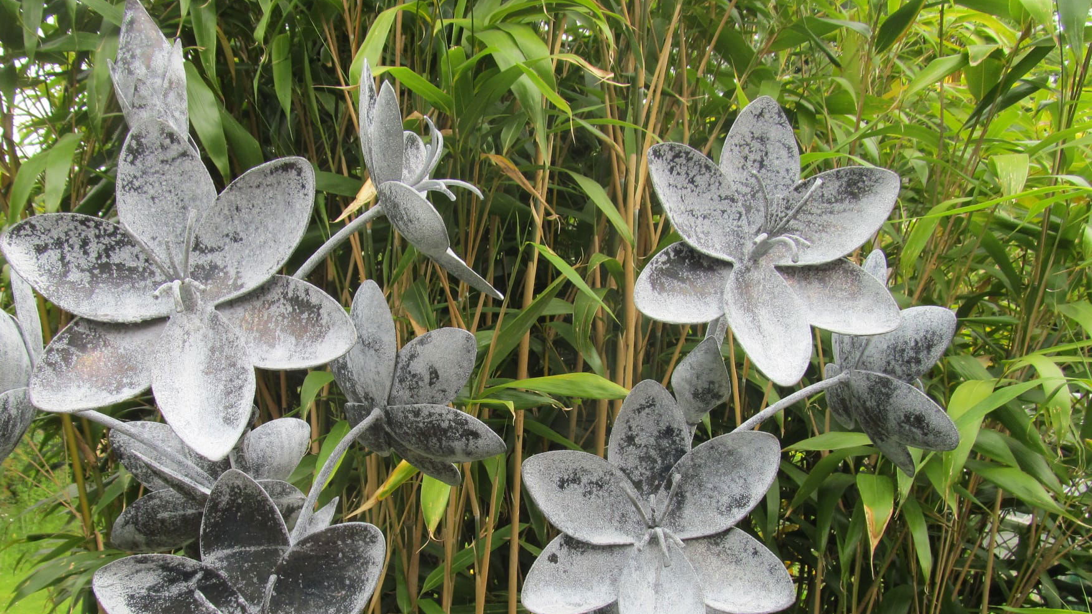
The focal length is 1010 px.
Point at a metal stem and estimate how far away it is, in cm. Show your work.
Pixel: (329, 470)
Edges: (292, 543), (374, 408)
Apparent size = sqrt((374 - 292)**2 + (543 - 408)**2) = 158 px
Real size ~ 9.1 cm
Distance = focal length * real size / apparent size = 1010 * 9.1 / 158 = 58.2 cm
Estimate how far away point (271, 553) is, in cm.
55.7
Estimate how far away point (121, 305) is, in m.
0.55
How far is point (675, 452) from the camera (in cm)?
63.4
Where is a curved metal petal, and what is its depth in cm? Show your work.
Pixel: (86, 266)
Edges: (2, 232), (169, 303)
Apparent size = sqrt((169 - 2)**2 + (303 - 232)**2) = 181 px
Real size ~ 9.9 cm
Distance = focal length * real size / apparent size = 1010 * 9.9 / 181 = 55.2 cm
